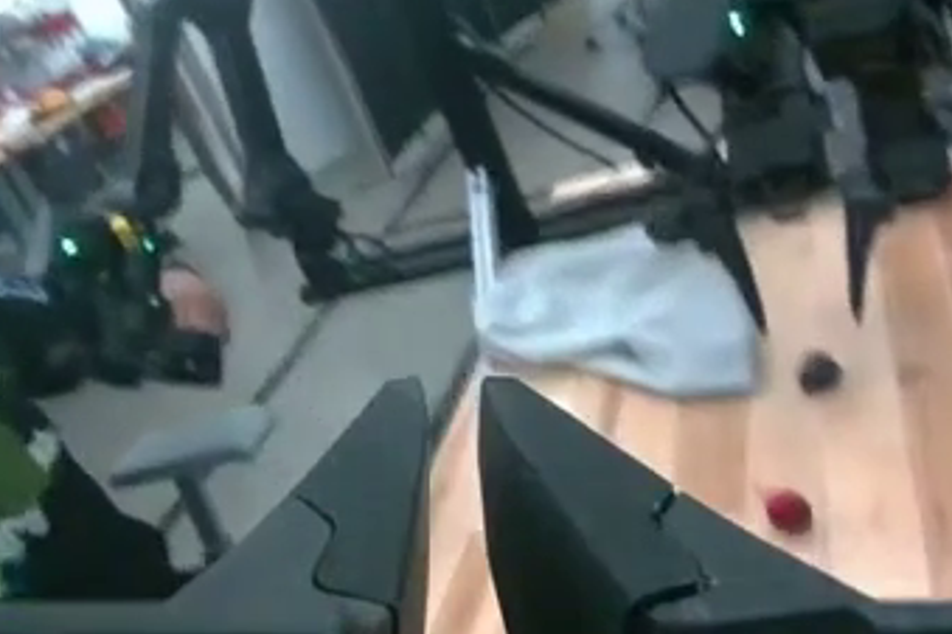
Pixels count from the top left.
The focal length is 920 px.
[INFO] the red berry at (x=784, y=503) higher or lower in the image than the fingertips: lower
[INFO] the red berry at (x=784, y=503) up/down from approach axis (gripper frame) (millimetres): down: 240
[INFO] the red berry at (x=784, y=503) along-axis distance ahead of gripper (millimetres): 315
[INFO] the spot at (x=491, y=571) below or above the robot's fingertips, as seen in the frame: below
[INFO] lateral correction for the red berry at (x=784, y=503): right
